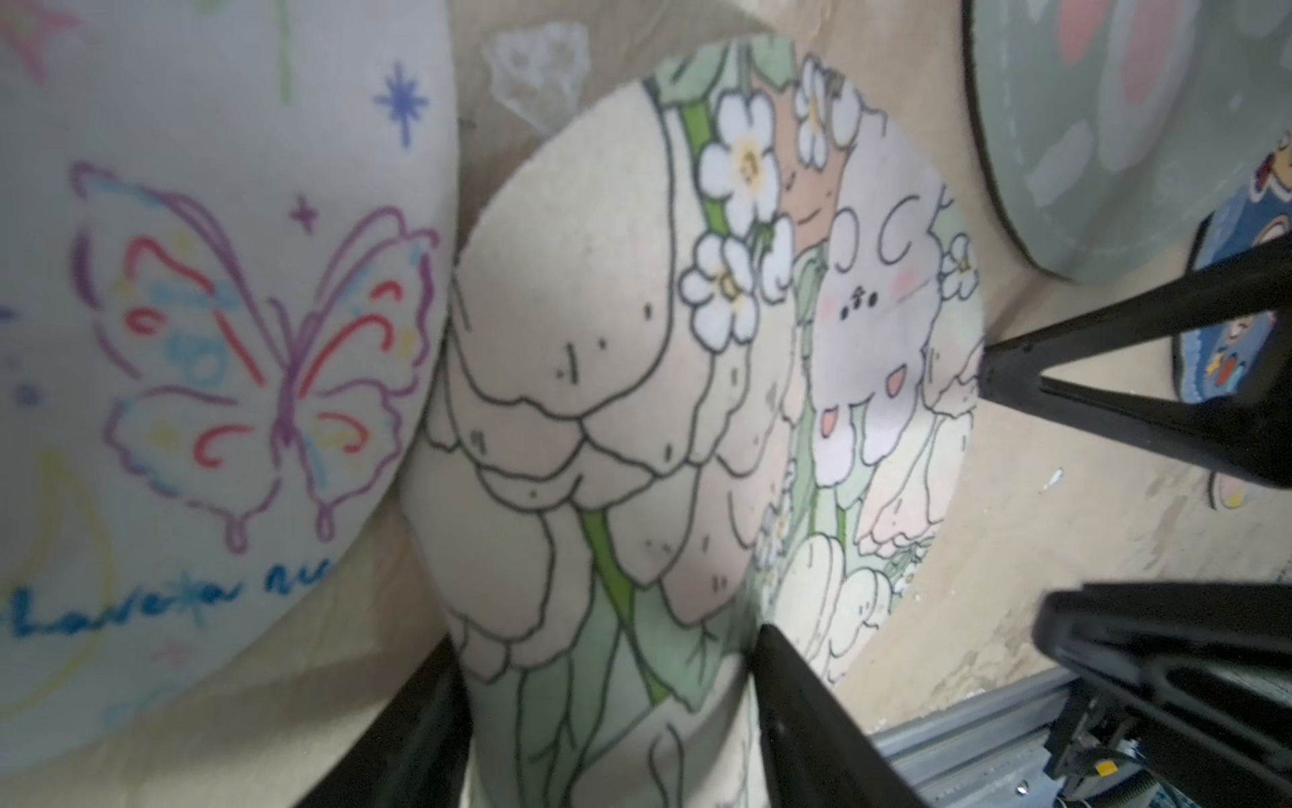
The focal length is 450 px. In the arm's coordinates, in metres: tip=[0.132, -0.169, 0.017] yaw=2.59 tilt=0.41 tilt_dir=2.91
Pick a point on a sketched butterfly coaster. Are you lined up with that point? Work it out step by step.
Sketched butterfly coaster: at (253, 394)
Where the gripper would land: (632, 650)
Gap right in the picture ≈ -0.053 m
Gap up in the picture ≈ 0.060 m
Picture right, in the arm's axes = (cos(yaw), sin(yaw)) = (cos(2.59), sin(2.59)) = (-0.852, 0.524)
Picture up, in the arm's axes = (-sin(yaw), cos(yaw)) = (-0.524, -0.852)
Move = gap right * picture right + gap up * picture up = -0.053 * (-0.852, 0.524) + 0.060 * (-0.524, -0.852) = (0.014, -0.079) m
Target = tip + move = (0.132, -0.169) + (0.014, -0.079) = (0.146, -0.248) m
Distance to move = sqrt(0.014^2 + (-0.079)^2) = 0.080 m
Lined up (within 0.02 m)? 0.080 >= 0.02, so no
